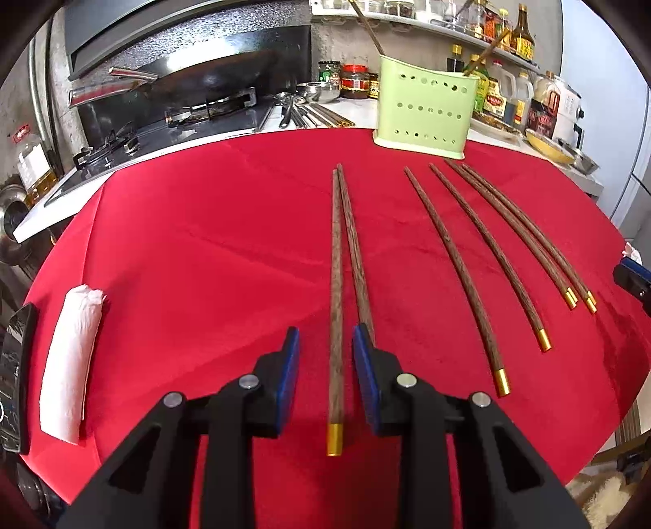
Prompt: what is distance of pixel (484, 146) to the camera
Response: about 14.6 inches

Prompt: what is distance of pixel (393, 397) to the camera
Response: about 2.8 inches

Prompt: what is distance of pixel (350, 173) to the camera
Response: about 10.0 inches

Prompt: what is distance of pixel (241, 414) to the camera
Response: about 2.5 inches

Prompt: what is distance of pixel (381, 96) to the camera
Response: about 10.6 inches

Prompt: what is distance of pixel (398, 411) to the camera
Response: about 2.6 inches

